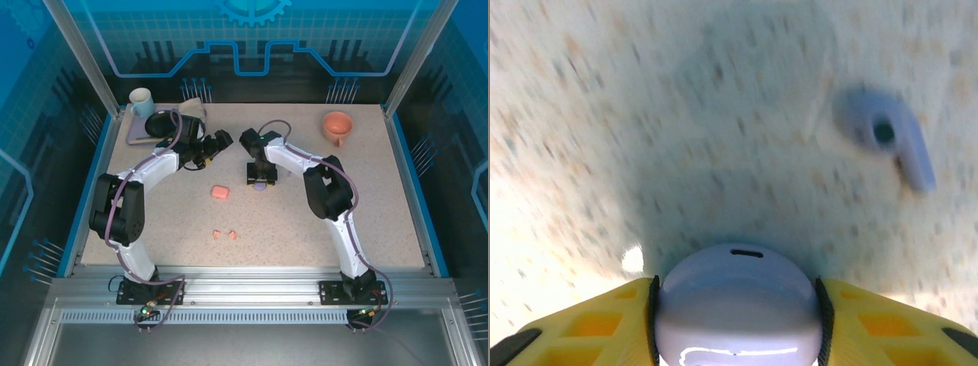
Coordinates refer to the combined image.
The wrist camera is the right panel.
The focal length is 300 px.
Work out whether, in its camera frame, the gripper shifts up or down to point straight at the rounded lilac plastic charging case at (738, 293).
A) down B) up
Answer:
B)
